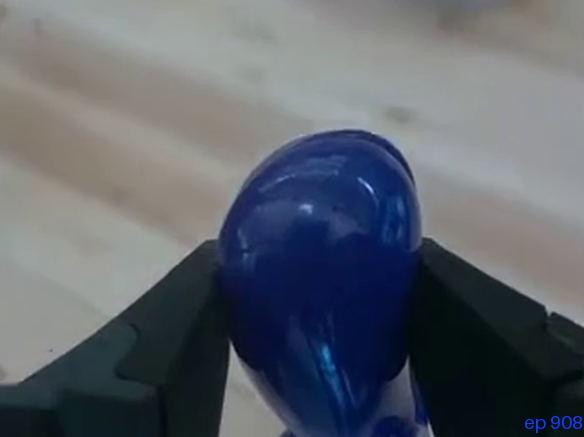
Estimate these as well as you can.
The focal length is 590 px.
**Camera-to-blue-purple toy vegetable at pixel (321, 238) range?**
87 millimetres

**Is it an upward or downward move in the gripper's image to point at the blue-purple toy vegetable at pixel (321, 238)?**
up

